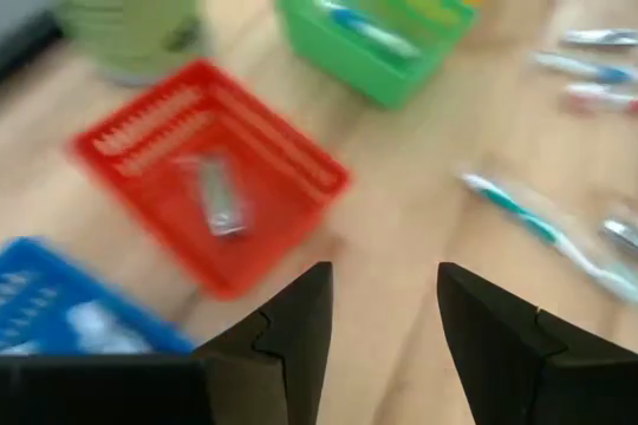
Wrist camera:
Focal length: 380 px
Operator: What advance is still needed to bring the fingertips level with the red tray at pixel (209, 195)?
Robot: approximately 17.5 cm
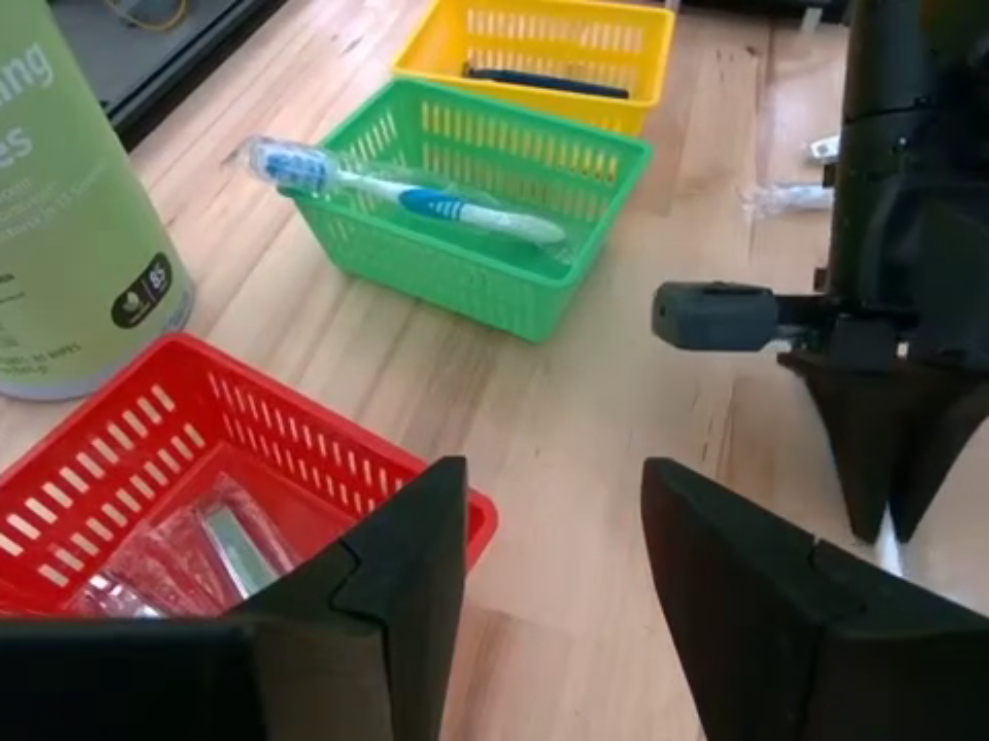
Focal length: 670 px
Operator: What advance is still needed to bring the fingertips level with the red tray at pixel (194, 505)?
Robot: approximately 13.9 cm
